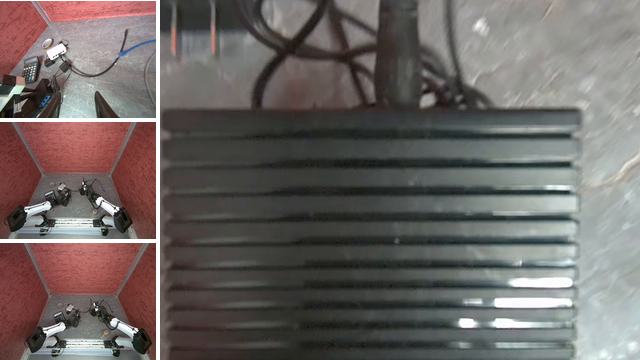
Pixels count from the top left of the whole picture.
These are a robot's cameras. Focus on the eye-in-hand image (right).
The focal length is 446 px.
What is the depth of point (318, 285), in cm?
6.9
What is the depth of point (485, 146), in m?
0.07
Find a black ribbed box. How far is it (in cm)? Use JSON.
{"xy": [369, 274], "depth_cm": 6.9}
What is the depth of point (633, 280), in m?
0.16
